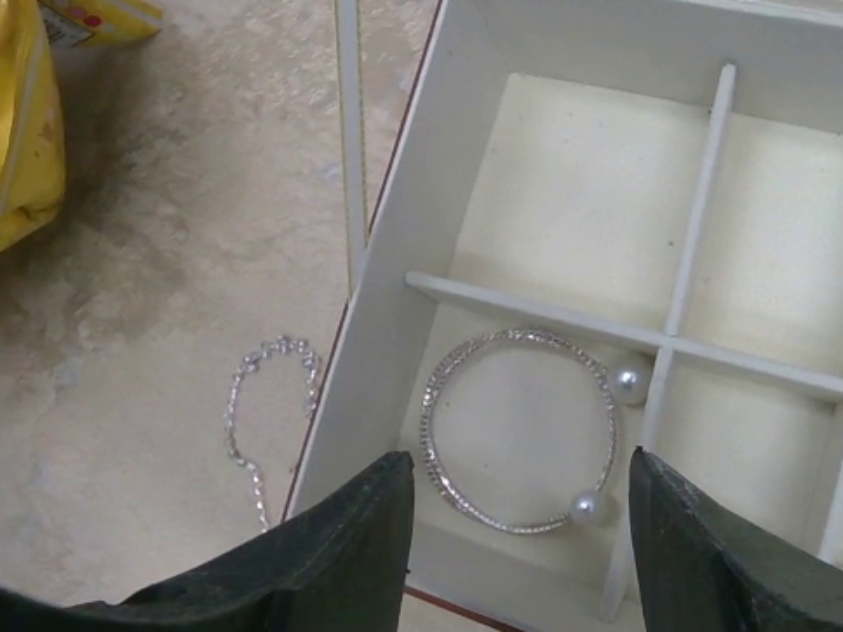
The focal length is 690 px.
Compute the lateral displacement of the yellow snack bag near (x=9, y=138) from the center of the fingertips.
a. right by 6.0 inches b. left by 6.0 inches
b. left by 6.0 inches
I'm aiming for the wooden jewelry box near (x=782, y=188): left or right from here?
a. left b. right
b. right
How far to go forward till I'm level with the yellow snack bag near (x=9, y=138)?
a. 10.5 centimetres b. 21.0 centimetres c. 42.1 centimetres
a. 10.5 centimetres
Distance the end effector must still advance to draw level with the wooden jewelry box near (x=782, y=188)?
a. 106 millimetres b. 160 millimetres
a. 106 millimetres
